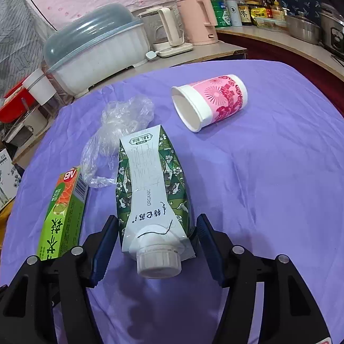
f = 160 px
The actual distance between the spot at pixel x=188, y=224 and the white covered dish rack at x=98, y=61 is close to 23.6 in.
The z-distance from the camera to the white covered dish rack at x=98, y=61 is 17.2 in.
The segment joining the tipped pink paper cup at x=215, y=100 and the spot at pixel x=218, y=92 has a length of 0.6 in.
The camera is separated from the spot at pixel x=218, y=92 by 6.5 in.
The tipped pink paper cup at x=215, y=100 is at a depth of 6.5 in.
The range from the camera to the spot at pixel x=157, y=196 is 4.5 in.
